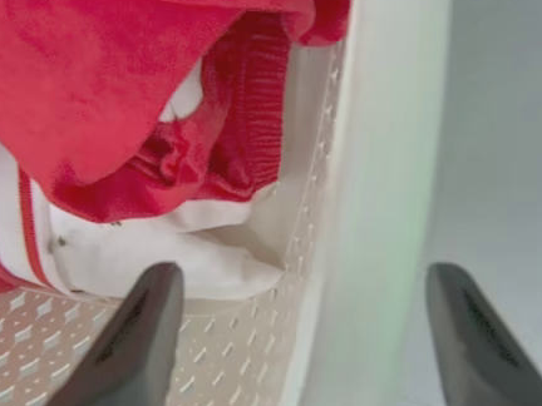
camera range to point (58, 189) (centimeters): 18.7
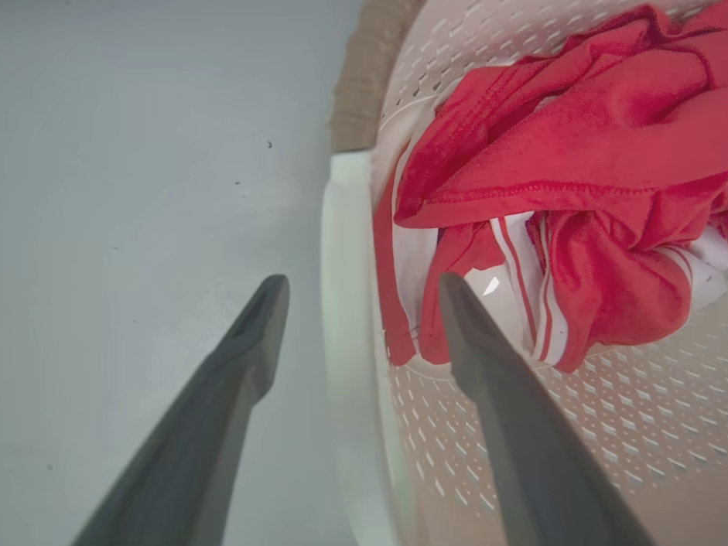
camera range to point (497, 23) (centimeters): 15.0
